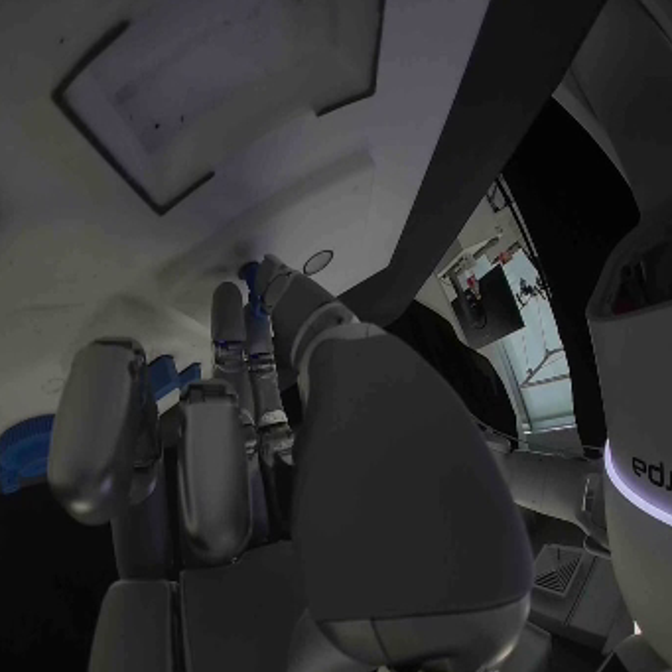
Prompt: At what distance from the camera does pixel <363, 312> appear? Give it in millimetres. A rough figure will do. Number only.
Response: 410

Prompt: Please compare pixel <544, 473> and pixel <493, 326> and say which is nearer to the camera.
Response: pixel <544, 473>

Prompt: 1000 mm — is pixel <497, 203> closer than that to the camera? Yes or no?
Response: no

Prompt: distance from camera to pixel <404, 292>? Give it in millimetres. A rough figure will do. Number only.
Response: 465

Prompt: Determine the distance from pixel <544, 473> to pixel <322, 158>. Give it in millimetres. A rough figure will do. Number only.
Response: 534

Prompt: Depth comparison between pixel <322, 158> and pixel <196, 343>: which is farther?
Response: pixel <196, 343>

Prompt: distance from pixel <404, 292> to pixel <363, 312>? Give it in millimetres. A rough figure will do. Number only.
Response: 102

